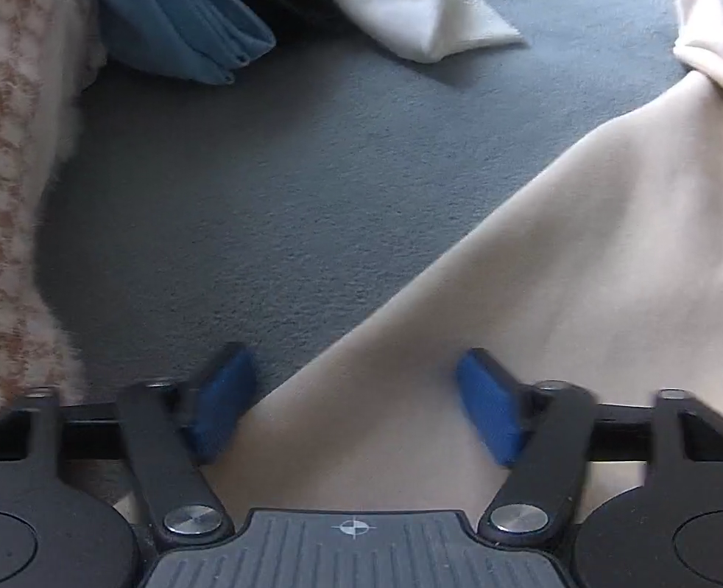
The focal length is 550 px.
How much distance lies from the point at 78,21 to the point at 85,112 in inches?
1.53

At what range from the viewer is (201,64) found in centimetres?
20.1

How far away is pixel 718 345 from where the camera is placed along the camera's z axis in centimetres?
13.5

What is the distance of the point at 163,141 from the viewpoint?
0.619ft

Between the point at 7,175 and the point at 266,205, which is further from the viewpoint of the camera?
the point at 266,205

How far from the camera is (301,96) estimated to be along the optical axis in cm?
20.4

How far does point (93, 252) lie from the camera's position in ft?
0.535

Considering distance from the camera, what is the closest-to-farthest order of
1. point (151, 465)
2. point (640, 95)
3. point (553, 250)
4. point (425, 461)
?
point (151, 465) → point (425, 461) → point (553, 250) → point (640, 95)

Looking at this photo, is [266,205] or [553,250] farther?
[266,205]

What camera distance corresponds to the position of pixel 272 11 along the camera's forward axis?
22.0 centimetres

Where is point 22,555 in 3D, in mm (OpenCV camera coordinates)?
(-40, 33, 52)

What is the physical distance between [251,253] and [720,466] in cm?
13.8

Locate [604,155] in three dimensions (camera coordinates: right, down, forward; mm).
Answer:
(79, -43, 163)

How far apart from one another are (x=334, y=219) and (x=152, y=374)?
2.92 inches

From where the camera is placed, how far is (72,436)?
86 millimetres

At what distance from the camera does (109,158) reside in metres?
0.183

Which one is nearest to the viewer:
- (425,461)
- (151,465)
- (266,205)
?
(151,465)

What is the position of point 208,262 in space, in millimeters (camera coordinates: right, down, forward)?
(-47, -9, 164)

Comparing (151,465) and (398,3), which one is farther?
(398,3)

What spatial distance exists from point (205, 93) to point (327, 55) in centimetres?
5.5

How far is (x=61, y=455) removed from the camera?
0.074 m

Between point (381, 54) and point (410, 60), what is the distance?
0.043 ft
